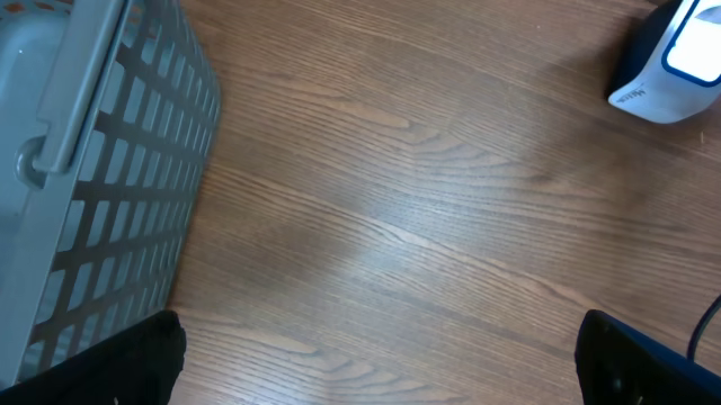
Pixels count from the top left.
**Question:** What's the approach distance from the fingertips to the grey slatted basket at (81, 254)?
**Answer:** 9 centimeters

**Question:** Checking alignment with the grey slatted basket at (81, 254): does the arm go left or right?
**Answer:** Left

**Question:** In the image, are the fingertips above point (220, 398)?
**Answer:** Yes

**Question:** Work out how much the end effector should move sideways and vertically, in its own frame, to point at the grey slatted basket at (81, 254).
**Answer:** 15 centimeters left and 4 centimeters down

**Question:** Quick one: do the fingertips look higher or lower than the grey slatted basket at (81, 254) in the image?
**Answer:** Lower

